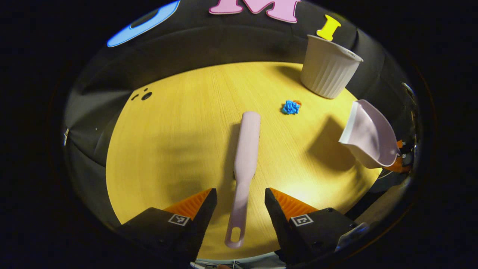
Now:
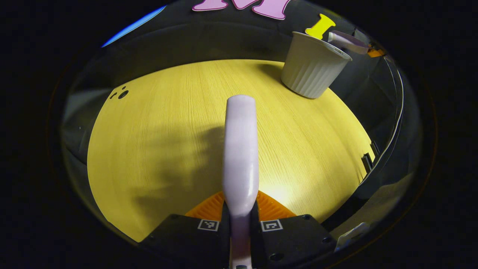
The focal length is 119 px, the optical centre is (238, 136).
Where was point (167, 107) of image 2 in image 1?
[198, 106]
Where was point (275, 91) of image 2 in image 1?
[296, 92]
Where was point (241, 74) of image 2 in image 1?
[264, 77]
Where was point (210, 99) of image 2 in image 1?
[240, 99]
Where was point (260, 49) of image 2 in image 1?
[277, 52]
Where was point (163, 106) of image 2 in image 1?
[194, 105]
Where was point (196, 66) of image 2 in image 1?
[219, 69]
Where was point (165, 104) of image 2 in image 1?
[196, 103]
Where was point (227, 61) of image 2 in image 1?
[248, 64]
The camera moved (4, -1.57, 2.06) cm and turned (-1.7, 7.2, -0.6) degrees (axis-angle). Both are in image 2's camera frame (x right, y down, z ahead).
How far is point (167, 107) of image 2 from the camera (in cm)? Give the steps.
In image 1: (198, 106)
Lens distortion: too large to triangulate
Estimated depth ~ 26.1 cm
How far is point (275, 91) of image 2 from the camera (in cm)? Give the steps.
In image 1: (296, 92)
Lens distortion: too large to triangulate
Estimated depth ~ 34.8 cm
